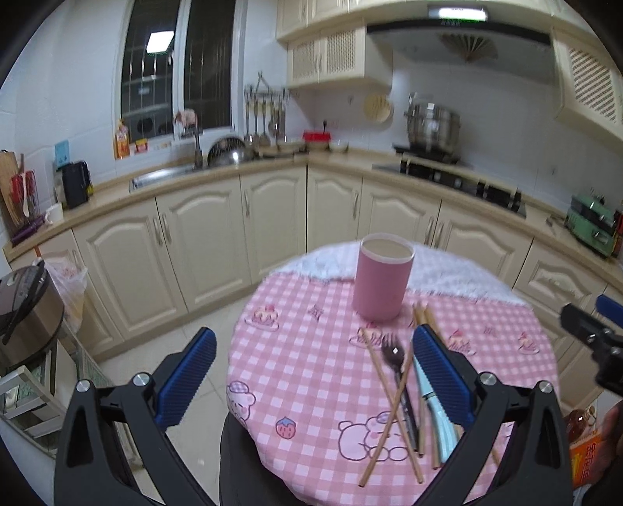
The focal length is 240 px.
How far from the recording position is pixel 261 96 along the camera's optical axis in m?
1.45

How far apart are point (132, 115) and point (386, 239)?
65.63 inches

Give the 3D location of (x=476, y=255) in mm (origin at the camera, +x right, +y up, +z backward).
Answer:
(639, 18, -785)

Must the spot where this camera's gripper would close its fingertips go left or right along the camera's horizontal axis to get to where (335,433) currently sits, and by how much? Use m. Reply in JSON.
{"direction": "right", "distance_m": 0.022}

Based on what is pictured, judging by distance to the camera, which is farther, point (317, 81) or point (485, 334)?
point (317, 81)

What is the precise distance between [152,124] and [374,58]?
146.7 cm

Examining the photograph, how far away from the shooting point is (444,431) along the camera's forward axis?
0.591 feet

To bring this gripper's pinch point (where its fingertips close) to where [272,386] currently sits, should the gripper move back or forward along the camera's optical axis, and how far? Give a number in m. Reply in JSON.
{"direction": "forward", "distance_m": 0.119}

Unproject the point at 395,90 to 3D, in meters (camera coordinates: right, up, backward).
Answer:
(0.549, 1.146, -1.252)

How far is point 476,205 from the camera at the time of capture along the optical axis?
0.73m

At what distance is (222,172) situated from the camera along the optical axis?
100.1 centimetres

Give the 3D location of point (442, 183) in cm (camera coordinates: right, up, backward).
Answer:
(56.5, 33.9, -90.8)

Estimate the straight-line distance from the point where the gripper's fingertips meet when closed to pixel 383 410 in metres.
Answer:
0.18

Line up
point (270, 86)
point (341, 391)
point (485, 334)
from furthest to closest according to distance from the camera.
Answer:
point (270, 86) > point (485, 334) > point (341, 391)

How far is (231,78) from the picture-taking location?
4.289ft

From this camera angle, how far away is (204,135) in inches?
54.48

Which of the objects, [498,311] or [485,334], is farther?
[498,311]

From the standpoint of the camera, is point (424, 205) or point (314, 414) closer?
point (314, 414)

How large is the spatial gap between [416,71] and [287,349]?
1.69 meters

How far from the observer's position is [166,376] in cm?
6.9

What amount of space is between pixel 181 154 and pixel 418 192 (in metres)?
1.42

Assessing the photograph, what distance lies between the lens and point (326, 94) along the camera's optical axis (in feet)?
5.43

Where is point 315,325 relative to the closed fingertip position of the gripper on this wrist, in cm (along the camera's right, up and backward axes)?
(0.3, -6.0, -21.3)

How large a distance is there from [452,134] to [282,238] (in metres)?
1.11

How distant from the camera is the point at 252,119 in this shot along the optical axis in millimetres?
1498

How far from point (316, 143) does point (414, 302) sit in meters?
1.65

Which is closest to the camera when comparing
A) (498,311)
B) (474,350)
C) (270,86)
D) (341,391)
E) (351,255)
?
(341,391)
